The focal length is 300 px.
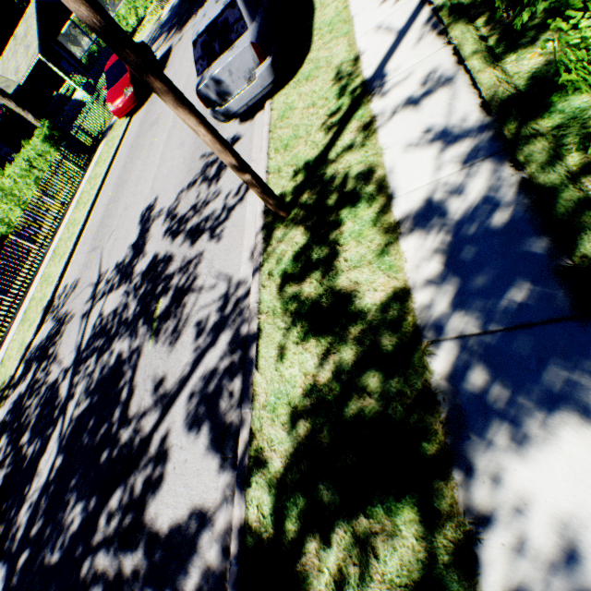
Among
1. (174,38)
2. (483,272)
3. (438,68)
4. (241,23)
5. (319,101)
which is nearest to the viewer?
(483,272)

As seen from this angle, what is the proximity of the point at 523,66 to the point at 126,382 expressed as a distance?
23.4 ft

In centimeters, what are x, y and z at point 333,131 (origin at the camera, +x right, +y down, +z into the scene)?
(60, -256, 461)

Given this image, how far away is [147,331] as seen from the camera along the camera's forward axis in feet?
18.1

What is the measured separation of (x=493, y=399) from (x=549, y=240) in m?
1.37

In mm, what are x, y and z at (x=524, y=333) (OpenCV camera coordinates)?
(1740, 291, 2240)

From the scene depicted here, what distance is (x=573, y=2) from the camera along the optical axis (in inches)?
87.4

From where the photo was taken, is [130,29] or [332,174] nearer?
[332,174]

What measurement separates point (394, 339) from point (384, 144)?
2.66 meters

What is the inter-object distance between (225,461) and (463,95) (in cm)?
510

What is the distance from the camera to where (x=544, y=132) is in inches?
112

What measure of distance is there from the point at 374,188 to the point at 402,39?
2.90m

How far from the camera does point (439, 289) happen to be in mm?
2732

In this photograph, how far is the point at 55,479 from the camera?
17.1ft

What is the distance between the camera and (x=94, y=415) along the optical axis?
5371 mm

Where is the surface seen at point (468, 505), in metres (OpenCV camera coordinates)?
(1.19, 1.44, 2.03)

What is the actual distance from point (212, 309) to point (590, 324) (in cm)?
428

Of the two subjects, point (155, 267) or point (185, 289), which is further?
point (155, 267)

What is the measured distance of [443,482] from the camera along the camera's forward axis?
2150mm

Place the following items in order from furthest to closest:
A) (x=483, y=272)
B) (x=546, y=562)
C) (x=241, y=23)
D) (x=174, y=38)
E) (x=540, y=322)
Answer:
(x=174, y=38) > (x=241, y=23) > (x=483, y=272) > (x=540, y=322) > (x=546, y=562)

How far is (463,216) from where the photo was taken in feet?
9.47

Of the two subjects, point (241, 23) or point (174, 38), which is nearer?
point (241, 23)

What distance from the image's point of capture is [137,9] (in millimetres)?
34688
